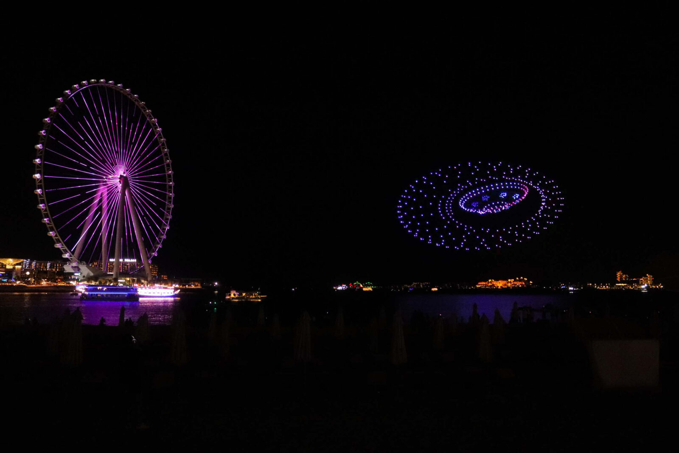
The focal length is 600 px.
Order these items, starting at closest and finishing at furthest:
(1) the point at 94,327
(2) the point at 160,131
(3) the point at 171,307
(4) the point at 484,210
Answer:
(1) the point at 94,327, (4) the point at 484,210, (2) the point at 160,131, (3) the point at 171,307

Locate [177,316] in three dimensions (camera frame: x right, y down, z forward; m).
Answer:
(-3.57, 1.99, 13.28)

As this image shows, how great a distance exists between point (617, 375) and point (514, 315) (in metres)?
20.9

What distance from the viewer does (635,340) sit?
8516mm

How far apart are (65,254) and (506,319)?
37432 millimetres

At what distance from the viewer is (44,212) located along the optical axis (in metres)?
43.6

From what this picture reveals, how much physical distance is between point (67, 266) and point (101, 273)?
15.2m

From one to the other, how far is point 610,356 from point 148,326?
11.3 m

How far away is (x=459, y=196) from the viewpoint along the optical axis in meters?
38.3

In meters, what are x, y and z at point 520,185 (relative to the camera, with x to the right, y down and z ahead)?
(10.67, -2.42, 35.53)

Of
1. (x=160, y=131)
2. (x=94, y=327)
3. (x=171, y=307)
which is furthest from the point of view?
(x=171, y=307)

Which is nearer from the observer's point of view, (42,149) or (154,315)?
(42,149)

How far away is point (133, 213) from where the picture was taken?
5466 centimetres

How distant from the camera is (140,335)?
15211 mm

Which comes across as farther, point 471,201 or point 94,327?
point 471,201

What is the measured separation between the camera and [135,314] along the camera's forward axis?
5516 centimetres

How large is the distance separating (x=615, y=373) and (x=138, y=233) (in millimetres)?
51323

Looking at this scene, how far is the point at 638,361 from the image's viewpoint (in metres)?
8.52

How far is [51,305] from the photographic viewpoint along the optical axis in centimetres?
7469

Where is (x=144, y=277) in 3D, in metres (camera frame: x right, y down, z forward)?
(-25.16, 6.62, 77.94)

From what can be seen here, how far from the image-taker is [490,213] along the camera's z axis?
35188 millimetres

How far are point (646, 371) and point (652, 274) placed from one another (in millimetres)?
3844

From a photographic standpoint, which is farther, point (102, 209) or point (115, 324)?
point (102, 209)
